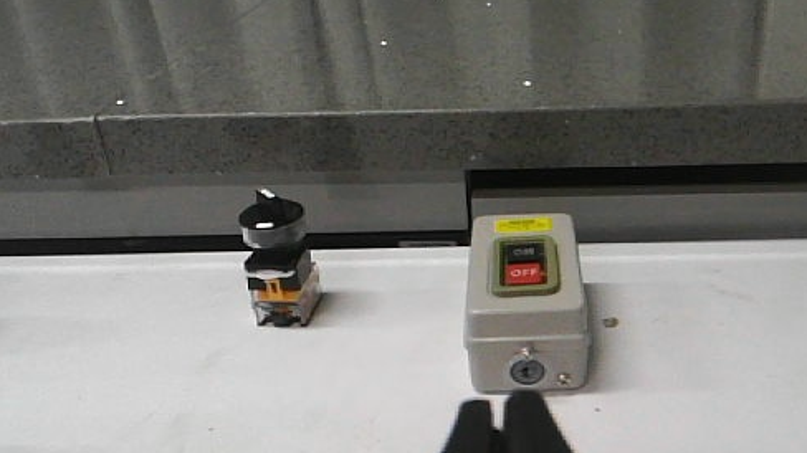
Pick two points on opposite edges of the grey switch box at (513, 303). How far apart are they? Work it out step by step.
True span ≈ 5.6 cm
Edges: (467, 305), (586, 301)
Apparent span = sqrt((586 - 467)^2 + (305 - 301)^2) = 119 px
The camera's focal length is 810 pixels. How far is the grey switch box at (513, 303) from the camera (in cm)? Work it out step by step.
Depth = focal length * true span / apparent span = 810 * 5.6 / 119 = 38.1 cm
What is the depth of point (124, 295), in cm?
50.0
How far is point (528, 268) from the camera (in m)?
0.403
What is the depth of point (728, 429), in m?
0.372
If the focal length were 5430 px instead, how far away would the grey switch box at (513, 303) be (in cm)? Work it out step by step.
Depth = focal length * true span / apparent span = 5430 * 5.6 / 119 = 255.5 cm
